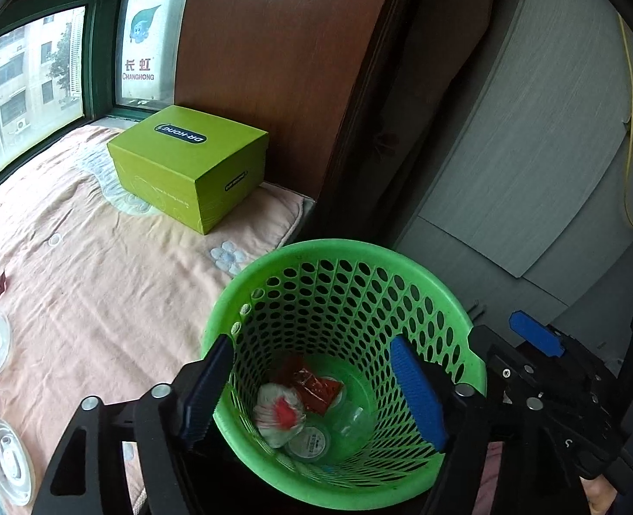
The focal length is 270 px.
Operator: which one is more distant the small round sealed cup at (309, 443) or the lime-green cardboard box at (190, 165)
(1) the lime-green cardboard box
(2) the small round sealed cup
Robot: 2
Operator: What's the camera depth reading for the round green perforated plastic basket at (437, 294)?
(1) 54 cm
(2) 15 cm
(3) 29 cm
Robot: 3
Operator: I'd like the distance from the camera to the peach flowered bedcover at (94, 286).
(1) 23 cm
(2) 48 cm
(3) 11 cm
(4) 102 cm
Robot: 1
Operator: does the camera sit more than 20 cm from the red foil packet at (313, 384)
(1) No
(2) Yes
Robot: 2
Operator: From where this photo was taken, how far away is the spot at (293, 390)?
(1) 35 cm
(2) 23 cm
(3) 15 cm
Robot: 1
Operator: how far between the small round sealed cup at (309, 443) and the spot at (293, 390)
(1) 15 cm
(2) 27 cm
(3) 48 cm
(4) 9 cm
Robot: 4
